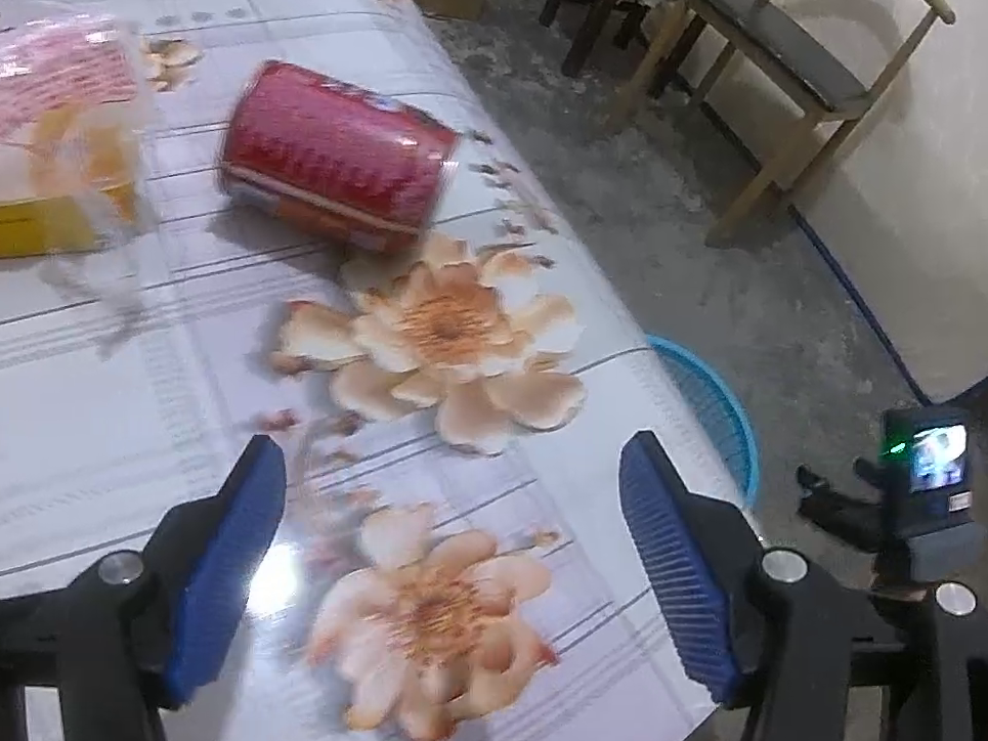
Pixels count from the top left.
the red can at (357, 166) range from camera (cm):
23
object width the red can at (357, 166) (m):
0.06
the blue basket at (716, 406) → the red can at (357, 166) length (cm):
61
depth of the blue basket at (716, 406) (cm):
69
